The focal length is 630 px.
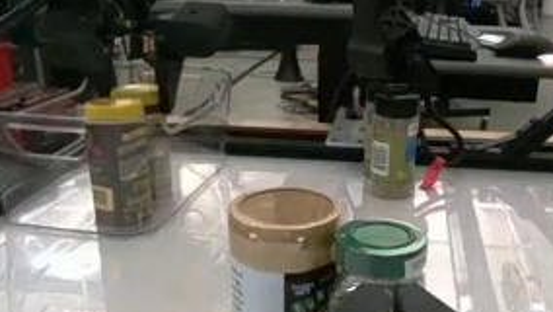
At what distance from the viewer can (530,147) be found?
73.6cm

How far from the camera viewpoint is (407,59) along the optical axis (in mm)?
695

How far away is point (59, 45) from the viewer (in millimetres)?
507

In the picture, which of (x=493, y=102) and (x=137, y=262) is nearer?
(x=137, y=262)

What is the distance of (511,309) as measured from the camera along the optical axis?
443 millimetres

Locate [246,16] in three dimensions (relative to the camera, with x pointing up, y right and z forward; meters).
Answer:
(0.247, -0.051, 1.158)

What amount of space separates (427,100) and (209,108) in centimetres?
25.5

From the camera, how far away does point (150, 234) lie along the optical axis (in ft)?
1.88

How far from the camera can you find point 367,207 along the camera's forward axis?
63.2 centimetres

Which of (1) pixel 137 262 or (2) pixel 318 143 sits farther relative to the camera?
(2) pixel 318 143

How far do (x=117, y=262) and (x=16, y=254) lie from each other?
8.9cm

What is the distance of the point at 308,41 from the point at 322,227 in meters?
0.87

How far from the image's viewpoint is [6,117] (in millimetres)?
556

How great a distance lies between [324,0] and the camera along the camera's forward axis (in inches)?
49.42

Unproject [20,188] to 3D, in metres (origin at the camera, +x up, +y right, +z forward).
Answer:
(-0.030, -0.229, 0.588)

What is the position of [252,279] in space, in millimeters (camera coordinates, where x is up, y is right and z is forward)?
(-60, -11, 306)

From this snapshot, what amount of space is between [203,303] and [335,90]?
2.136 feet

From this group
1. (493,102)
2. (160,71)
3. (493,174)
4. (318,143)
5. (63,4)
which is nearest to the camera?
(63,4)

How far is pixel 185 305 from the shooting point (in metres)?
0.46

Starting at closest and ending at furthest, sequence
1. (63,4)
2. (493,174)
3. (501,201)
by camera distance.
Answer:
(63,4) → (501,201) → (493,174)

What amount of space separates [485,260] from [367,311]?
0.46 m

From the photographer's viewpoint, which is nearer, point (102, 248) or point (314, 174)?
point (102, 248)

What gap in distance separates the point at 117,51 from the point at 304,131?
12.42 inches
